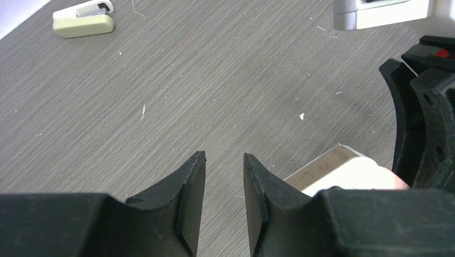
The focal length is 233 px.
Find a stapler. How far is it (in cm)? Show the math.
Location: (83, 25)
Opposite edges: (52, 23), (109, 15)
Apparent size = √((109 - 52)² + (23 - 15)²) = 58 px
True size ≈ 10.2 cm
Depth = focal length × true size / apparent size = 233 × 10.2 / 58 = 41.0 cm
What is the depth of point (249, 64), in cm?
36.5
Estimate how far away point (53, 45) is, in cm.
42.4
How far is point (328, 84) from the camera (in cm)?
34.0
